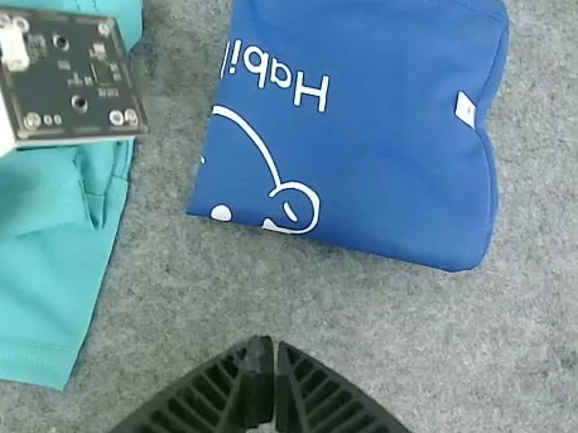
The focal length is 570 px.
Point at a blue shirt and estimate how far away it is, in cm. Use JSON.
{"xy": [362, 124], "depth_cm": 29.4}
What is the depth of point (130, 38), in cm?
26.1
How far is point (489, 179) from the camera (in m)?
0.30
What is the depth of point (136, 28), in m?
0.26
